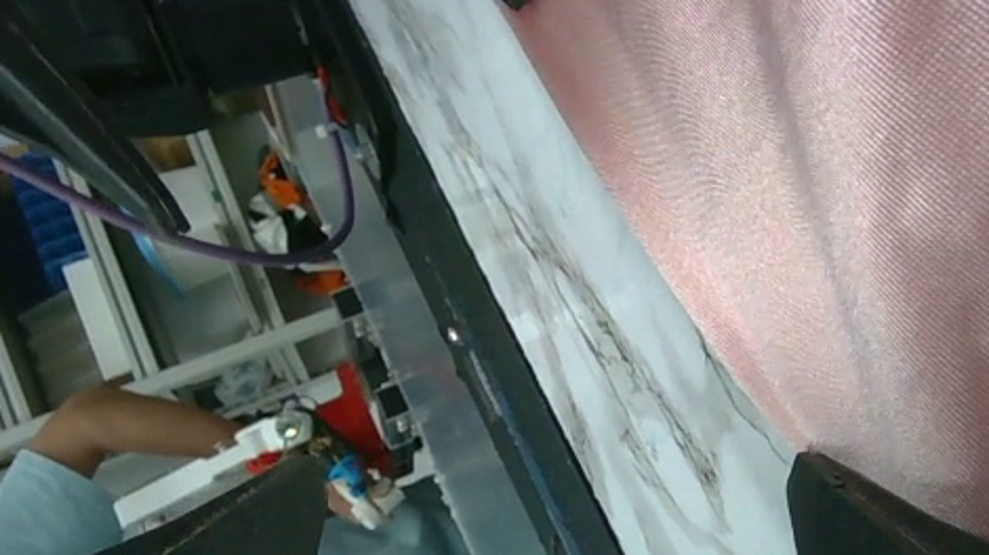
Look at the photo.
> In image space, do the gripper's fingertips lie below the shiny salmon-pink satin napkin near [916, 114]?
yes
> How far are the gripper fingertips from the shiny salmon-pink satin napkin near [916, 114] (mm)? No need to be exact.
85 millimetres
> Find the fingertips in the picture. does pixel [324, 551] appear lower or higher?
lower
